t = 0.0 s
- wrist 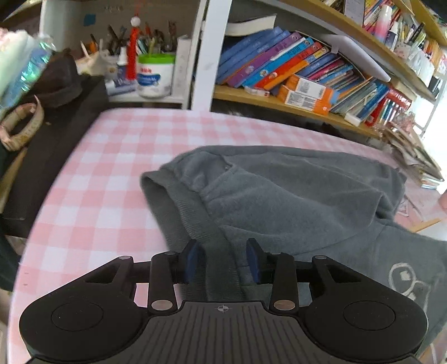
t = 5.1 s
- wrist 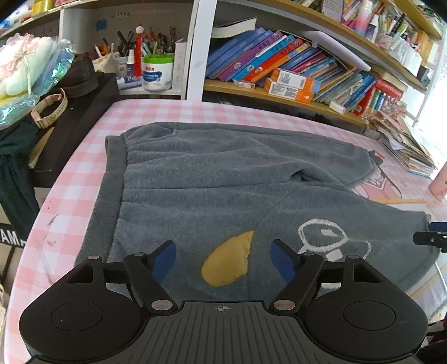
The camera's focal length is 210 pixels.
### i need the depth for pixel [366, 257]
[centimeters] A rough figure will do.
around 22 cm

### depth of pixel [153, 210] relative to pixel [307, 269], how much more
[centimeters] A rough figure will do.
around 13 cm

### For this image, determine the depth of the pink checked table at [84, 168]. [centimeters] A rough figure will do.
around 26 cm

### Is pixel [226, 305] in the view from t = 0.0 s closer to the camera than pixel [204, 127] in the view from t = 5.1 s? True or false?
true

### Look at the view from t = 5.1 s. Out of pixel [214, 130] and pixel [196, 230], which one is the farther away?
pixel [214, 130]

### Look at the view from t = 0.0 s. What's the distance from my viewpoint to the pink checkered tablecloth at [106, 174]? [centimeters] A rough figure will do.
around 23 cm

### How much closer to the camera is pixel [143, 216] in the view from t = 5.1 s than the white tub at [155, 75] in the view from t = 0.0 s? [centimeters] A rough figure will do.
18 cm

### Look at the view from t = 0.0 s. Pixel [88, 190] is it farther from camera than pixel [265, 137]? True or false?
false

